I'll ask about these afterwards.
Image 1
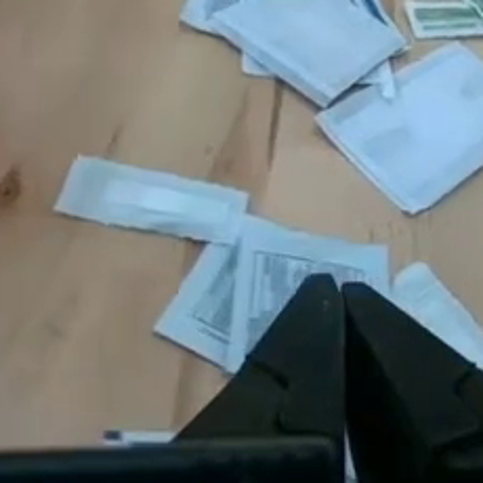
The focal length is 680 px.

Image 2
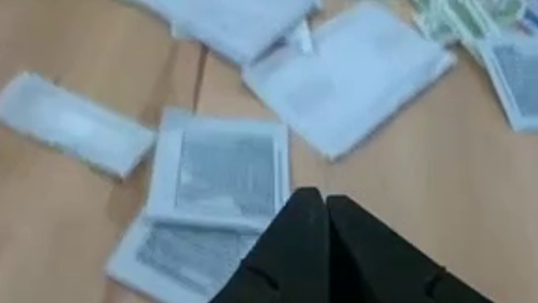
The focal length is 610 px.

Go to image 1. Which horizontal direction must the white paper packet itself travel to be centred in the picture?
right
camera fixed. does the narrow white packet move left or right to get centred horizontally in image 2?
right
